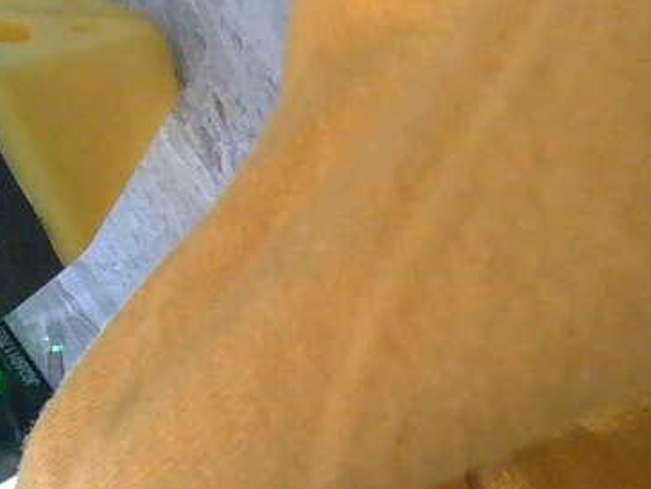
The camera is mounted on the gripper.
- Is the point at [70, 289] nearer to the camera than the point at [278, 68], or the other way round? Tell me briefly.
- That's the point at [278, 68].
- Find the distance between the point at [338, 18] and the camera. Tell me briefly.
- It's about 3 in away.
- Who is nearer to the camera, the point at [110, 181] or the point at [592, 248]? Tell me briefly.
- The point at [592, 248], by the look of it.
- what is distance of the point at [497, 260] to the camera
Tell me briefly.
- Around 3 in.
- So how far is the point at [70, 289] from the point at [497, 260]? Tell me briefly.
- Straight line: 7 in.
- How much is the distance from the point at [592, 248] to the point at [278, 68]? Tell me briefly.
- Approximately 2 in.
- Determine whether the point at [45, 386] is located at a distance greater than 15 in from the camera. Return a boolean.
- false
